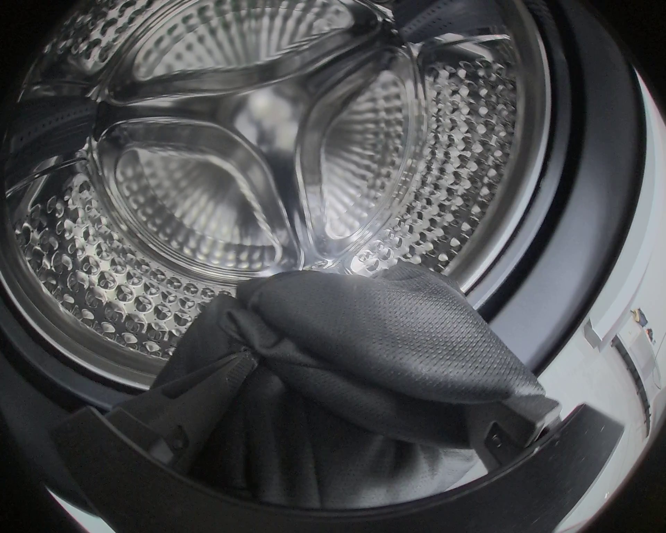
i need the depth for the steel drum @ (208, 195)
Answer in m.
0.205 m
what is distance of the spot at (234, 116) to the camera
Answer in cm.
15.7 cm
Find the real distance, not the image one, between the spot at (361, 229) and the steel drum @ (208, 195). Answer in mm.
250 mm
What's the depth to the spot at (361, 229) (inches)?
12.5 in
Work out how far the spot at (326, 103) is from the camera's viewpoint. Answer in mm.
178 mm
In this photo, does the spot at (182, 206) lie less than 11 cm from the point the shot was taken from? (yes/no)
No
